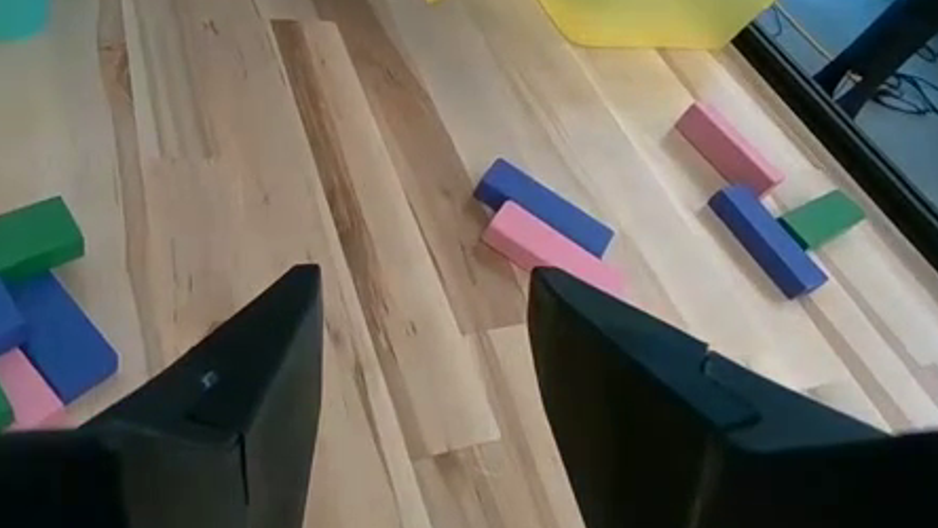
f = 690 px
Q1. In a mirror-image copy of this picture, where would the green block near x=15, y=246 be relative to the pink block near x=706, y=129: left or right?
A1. right

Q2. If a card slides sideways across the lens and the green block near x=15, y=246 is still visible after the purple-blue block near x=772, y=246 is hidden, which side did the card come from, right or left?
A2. right

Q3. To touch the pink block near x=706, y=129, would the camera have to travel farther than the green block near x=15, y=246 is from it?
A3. yes

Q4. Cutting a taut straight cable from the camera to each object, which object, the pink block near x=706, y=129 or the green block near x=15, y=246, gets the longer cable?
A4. the pink block

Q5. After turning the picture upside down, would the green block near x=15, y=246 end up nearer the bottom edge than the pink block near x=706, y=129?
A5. no

